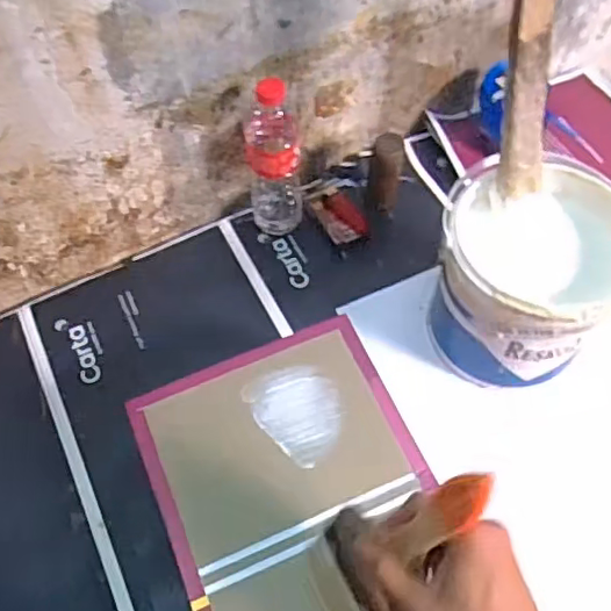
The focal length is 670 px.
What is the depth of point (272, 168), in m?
0.781
